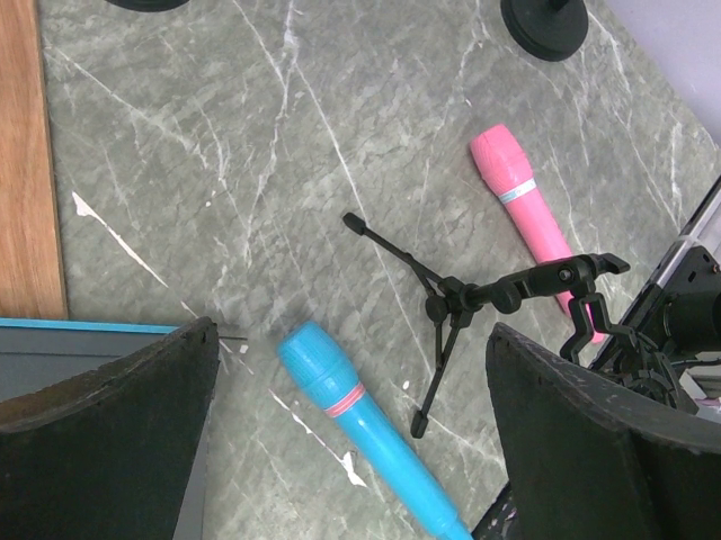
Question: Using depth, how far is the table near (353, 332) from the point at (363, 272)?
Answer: 5.3 cm

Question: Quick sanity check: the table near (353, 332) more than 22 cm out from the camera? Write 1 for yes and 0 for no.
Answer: 1

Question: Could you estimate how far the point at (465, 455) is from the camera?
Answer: 43.1 cm

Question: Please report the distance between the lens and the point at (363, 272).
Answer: 43.2 cm

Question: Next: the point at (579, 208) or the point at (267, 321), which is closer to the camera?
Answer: the point at (267, 321)

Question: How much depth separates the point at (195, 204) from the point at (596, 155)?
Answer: 14.1 cm

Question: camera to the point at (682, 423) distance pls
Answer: 7.3 cm

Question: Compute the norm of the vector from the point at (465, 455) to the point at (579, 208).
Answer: 28.6 cm

